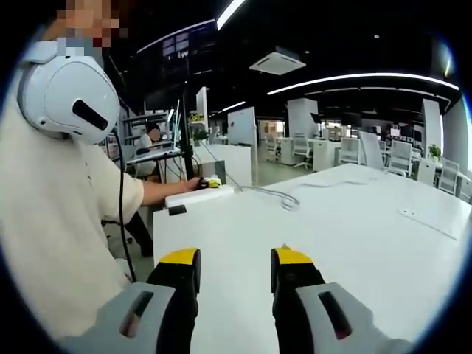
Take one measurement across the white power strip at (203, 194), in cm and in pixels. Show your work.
Physical size: about 22.7 cm
Edges: (165, 203), (234, 188)
Size in the image = sqrt((234 - 165)^2 + (203 - 188)^2) = 71 px
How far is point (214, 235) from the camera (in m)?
0.298
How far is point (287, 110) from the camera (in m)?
5.366
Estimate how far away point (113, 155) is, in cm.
269.3
